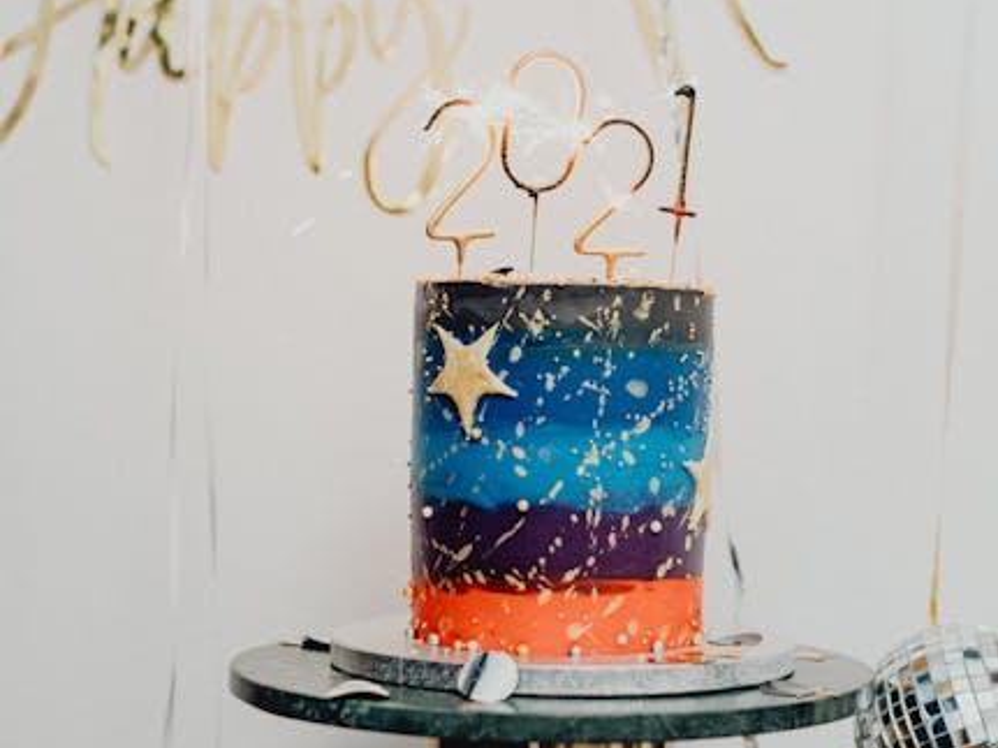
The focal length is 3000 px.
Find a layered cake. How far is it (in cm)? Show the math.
Pixel: (559, 466)
Opposite edges: (559, 286), (559, 656)
Span in pixels = 656 − 286 = 370 px
Real span ≈ 16.9 cm
Distance from the camera = focal length × real span ÷ span in pixels = 3000 × 16.9 ÷ 370 = 137.0 cm
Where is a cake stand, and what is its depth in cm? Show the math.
Pixel: (549, 739)
Opposite edges: (230, 688), (850, 712)
Span in pixels = √((850 − 230)² + (712 − 688)²) = 620 px
Real span ≈ 28.4 cm
Distance from the camera = focal length × real span ÷ span in pixels = 3000 × 28.4 ÷ 620 = 137.4 cm
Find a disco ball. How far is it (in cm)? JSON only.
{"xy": [962, 735], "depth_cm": 143.2}
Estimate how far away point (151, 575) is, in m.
1.614
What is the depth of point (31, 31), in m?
1.621
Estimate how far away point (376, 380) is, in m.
1.638
